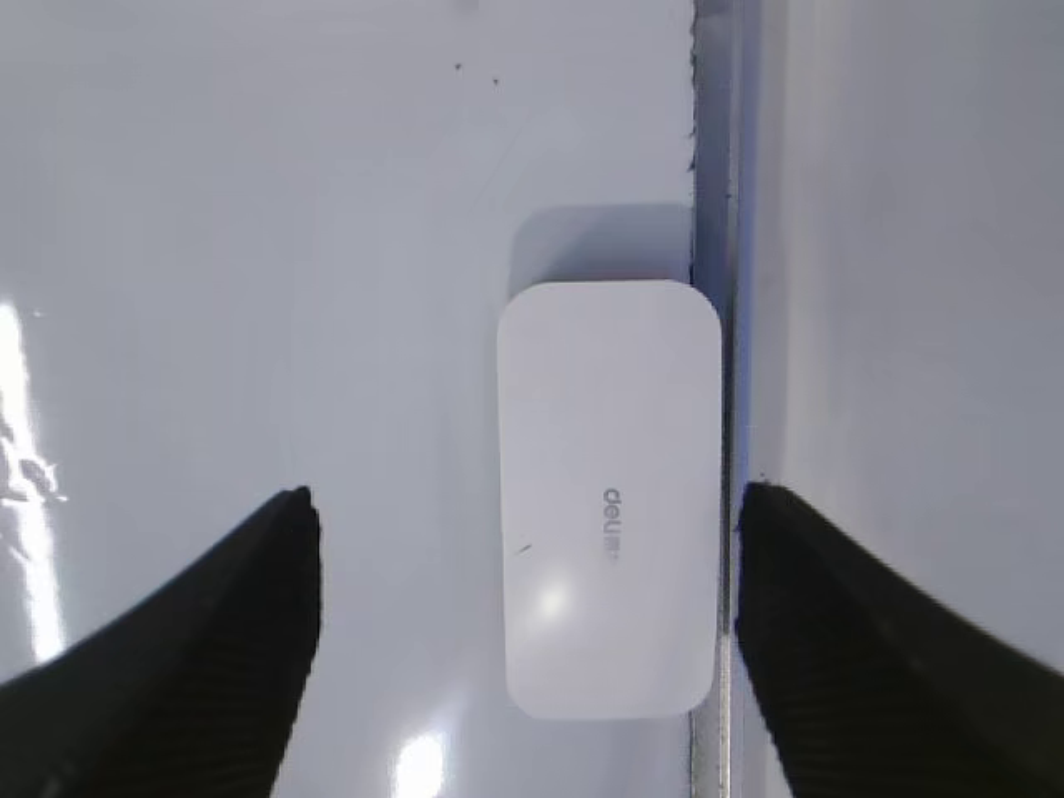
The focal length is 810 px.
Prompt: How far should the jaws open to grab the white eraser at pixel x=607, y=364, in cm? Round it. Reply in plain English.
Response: The estimated width of the white eraser at pixel x=607, y=364 is 6 cm.

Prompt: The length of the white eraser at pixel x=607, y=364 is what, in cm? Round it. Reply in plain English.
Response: End to end, the white eraser at pixel x=607, y=364 spans about 13 cm.

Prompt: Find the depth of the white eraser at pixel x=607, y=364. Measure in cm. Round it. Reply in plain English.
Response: The white eraser at pixel x=607, y=364 lies at roughly 22 cm from the camera.

